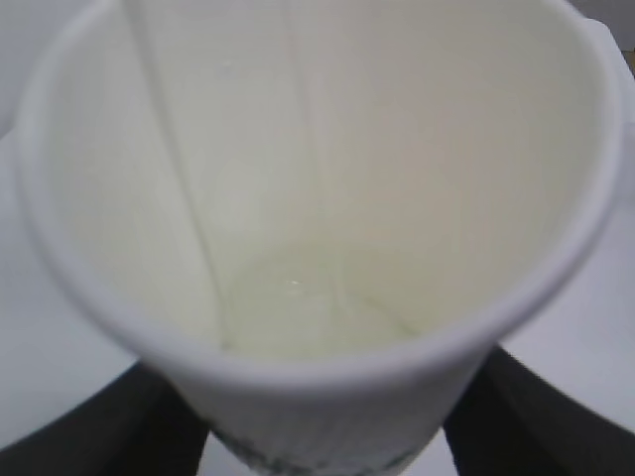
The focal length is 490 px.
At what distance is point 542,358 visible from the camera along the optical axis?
274mm

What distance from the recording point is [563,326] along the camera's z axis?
0.942 ft

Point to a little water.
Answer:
[309, 317]

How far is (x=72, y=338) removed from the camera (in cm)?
30.3

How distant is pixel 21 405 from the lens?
10.75 inches

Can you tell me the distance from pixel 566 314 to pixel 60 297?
32.0 cm

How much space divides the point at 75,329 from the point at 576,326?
0.303 m

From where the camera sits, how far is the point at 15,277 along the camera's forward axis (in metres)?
0.342

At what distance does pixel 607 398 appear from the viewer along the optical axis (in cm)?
25.6

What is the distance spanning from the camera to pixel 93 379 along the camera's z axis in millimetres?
282

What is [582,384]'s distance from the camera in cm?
26.2

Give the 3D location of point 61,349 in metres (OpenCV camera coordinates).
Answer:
(-0.155, 0.077, 0.298)

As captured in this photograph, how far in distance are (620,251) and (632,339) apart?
69 mm

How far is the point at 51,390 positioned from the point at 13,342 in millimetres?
49

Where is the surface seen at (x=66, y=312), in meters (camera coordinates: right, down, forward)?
(-0.161, 0.059, 0.317)

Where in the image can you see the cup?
[317,229]
